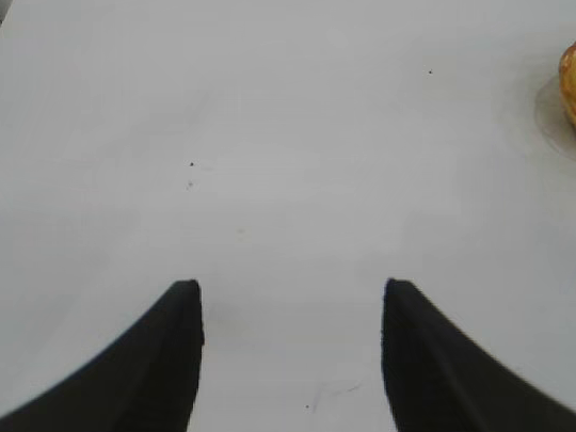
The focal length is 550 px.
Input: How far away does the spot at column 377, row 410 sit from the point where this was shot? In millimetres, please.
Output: 340 mm.
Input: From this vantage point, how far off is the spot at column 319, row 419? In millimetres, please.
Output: 340 mm.
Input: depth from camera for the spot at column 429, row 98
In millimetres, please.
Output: 475 mm.
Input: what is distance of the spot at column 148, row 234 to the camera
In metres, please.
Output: 0.419 m.
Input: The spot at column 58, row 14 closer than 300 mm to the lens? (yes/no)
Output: No.
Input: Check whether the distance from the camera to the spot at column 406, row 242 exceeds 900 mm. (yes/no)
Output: No.
